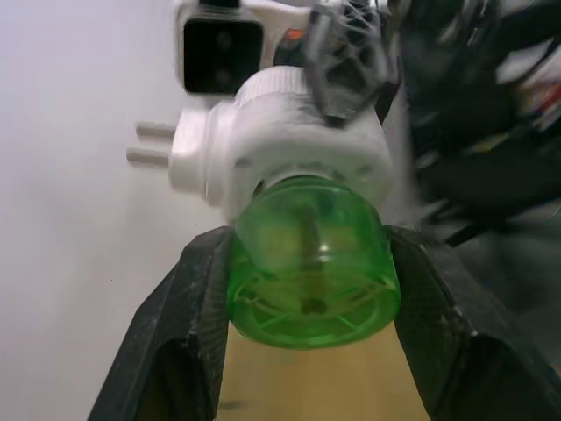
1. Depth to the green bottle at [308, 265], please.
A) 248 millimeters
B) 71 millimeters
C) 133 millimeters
B) 71 millimeters
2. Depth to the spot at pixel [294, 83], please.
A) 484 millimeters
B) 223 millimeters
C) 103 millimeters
C) 103 millimeters
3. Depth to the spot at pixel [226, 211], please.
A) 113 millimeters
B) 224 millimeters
A) 113 millimeters
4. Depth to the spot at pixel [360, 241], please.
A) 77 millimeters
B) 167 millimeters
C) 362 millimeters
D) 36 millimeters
A) 77 millimeters
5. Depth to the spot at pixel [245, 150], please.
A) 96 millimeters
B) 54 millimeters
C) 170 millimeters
A) 96 millimeters
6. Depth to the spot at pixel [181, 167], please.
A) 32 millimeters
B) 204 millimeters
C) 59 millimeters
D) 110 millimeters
D) 110 millimeters
